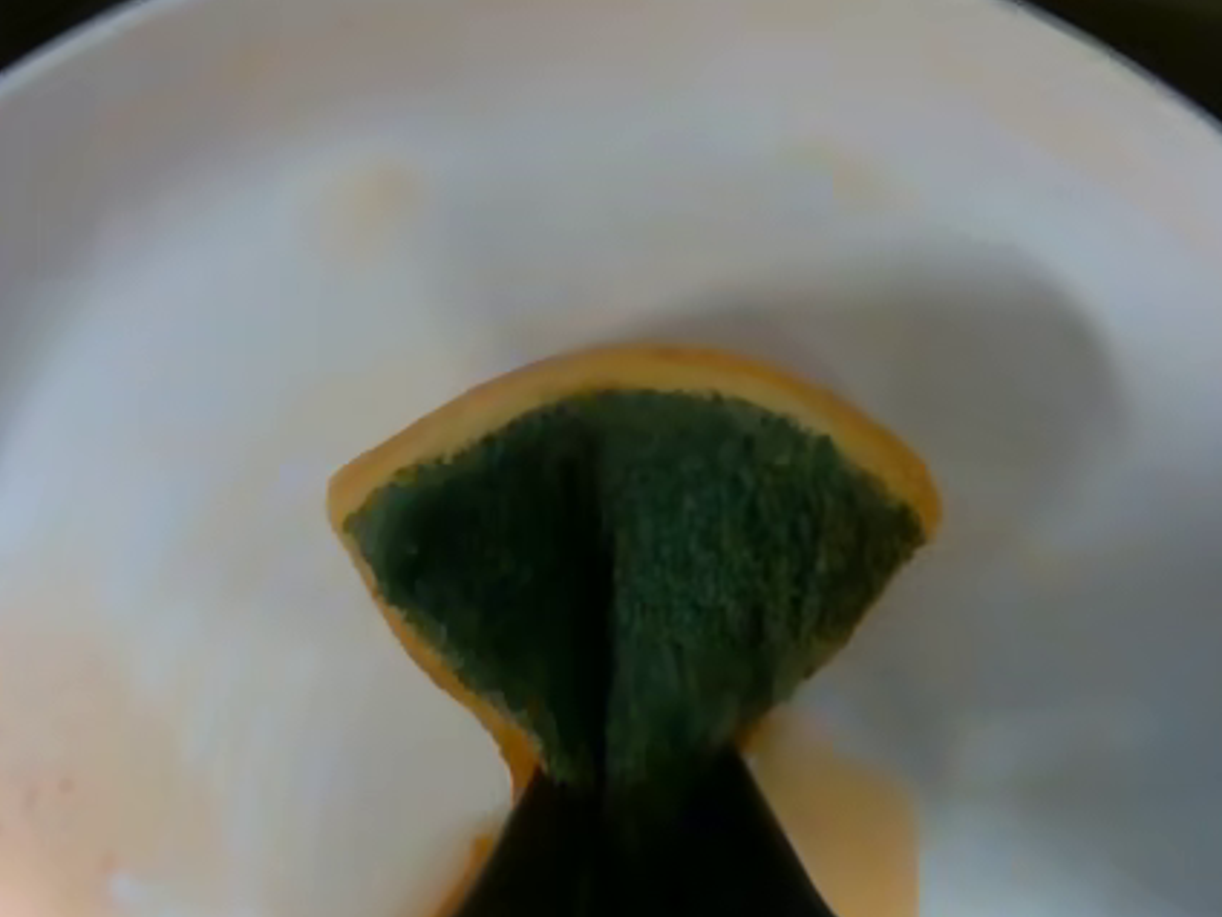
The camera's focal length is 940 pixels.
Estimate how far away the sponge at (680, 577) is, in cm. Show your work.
Actual span: about 4.2 cm
Endpoints: (521, 369), (775, 701)
Span in the image = sqrt((775 - 521)^2 + (701 - 369)^2) = 418 px
Depth = focal length * actual span / span in the image = 940 * 4.2 / 418 = 9.4 cm
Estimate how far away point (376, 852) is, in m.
0.10
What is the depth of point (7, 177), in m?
0.10
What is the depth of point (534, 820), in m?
0.07
